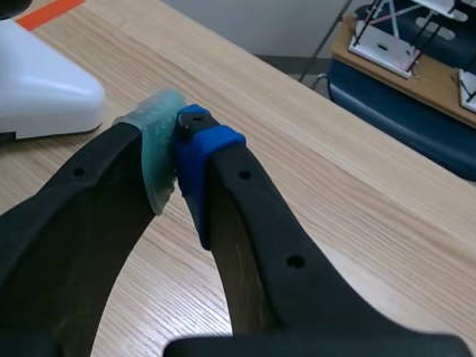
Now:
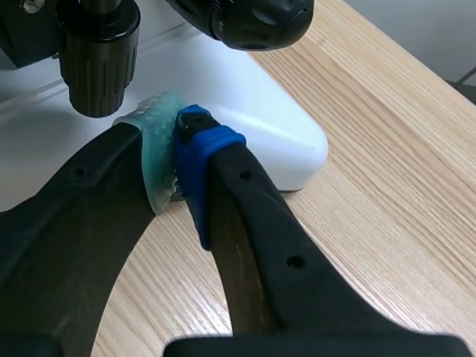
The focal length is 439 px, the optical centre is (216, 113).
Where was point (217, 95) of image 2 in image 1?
[2, 64]
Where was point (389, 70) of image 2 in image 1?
[179, 38]
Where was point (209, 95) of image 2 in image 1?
out of view
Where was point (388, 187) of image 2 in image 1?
hidden
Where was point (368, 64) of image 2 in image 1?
[161, 35]
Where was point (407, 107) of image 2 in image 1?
[193, 62]
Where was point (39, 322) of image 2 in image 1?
on the gripper
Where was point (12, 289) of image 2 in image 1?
on the gripper
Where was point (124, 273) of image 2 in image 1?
out of view
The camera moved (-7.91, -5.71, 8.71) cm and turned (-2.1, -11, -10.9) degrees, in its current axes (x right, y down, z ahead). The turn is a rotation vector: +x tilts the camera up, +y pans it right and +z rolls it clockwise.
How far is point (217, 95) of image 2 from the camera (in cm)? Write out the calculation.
Match in image 1: (2, 64)
Lens distortion: small
Without the rotation = (2, 64) rotated by (2.1, 11, 10.9) degrees = (110, 22)
Shift in x = 110 − 217 = -107 px
Pixels from centre = 110 − 216 = -106 px
Depth = (focal length × move right − pixels from centre × move ahead) ÷ shift = (439 × (-7.91) − (-106) × 8.71) ÷ (-107) = (-3472.49 − (-923.26)) ÷ (-107) = -2549.23 ÷ (-107) = 23.8 cm
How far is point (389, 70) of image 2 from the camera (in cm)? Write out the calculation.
Match in image 1: (179, 38)
Lens distortion: small
Without the rotation = (179, 38) rotated by (2.1, 11, 10.9) degrees = (280, 23)
Shift in x = 280 − 389 = -109 px
Pixels from centre = 280 − 216 = 64 px
Depth = (focal length × move right − pixels from centre × move ahead) ÷ shift = (439 × (-7.91) − 64 × 8.71) ÷ (-109) = (-3472.49 − 557.44) ÷ (-109) = -4029.93 ÷ (-109) = 37.0 cm
